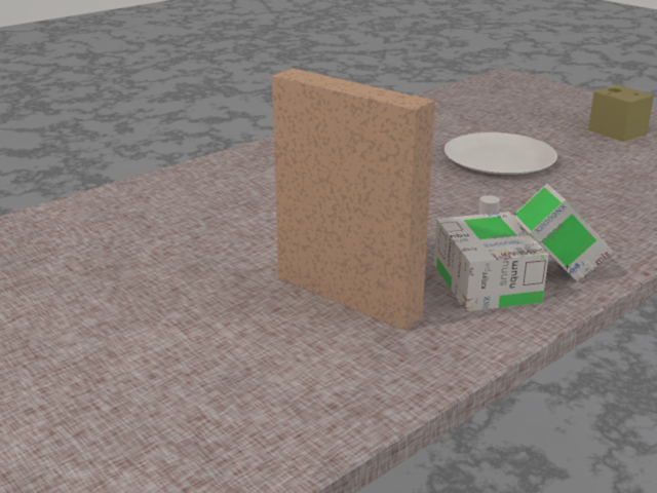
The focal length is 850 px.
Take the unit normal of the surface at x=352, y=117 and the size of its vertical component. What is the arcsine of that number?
0°
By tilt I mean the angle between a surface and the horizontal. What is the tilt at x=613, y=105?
90°
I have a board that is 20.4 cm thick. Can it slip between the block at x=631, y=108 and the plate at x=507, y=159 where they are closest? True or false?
False
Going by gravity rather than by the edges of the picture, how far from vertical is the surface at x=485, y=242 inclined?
90°
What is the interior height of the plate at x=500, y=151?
1.0 cm
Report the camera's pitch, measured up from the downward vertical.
63°
